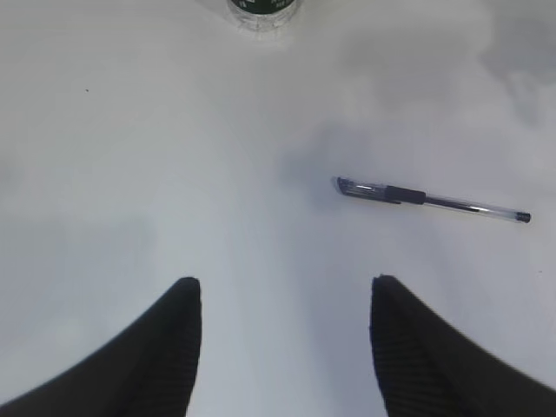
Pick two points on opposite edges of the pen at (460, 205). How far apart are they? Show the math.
Physical span ≈ 15.0 cm
Edges: (338, 185), (530, 217)
Span in pixels = √((530 − 338)² + (217 − 185)²) = 195 px
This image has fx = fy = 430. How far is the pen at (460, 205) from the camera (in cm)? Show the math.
Depth = focal length × physical span ÷ span in pixels = 430 × 15.0 ÷ 195 = 33.1 cm
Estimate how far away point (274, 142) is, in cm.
34.2
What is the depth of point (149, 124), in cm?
34.3
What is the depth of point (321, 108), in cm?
35.1
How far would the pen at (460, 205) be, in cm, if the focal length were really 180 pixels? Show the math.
Depth = focal length × physical span ÷ span in pixels = 180 × 15.0 ÷ 195 = 13.8 cm
